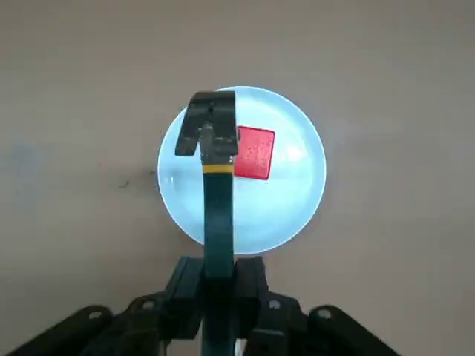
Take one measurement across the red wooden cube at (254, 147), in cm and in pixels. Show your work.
Real span ~ 5.0 cm
Opposite edges: (250, 178), (257, 128)
Span in pixels = sqrt((257 - 250)**2 + (178 - 128)**2) = 50 px
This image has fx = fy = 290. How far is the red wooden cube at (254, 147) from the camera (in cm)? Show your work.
Depth = focal length * real span / span in pixels = 290 * 5.0 / 50 = 29.0 cm
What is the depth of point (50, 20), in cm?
31.9
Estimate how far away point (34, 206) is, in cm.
33.1
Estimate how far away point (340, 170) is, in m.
0.333
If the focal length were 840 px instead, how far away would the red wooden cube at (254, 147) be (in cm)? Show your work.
Depth = focal length * real span / span in pixels = 840 * 5.0 / 50 = 84.0 cm
